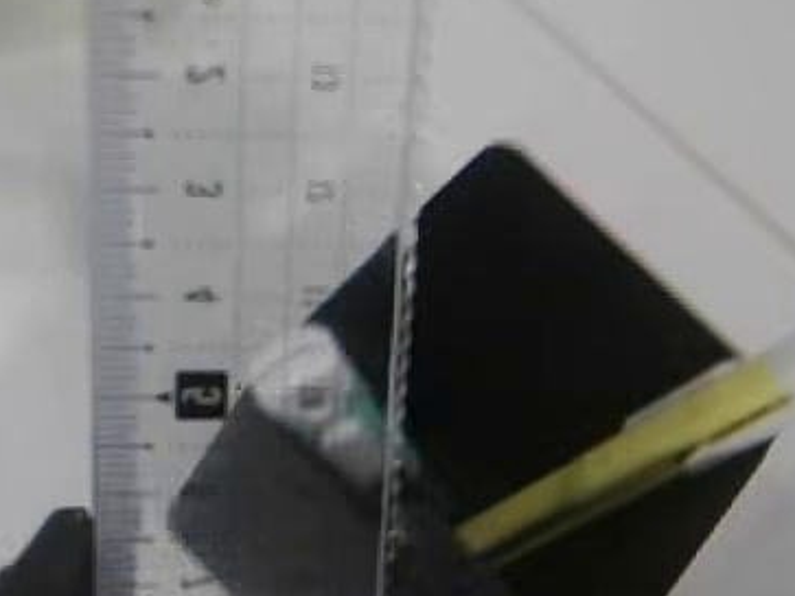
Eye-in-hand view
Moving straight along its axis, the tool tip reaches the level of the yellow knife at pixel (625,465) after 2.9 in.
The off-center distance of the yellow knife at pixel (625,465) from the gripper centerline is 3.0 in to the right.
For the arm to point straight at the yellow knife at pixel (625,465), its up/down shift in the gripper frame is 1.5 in down.
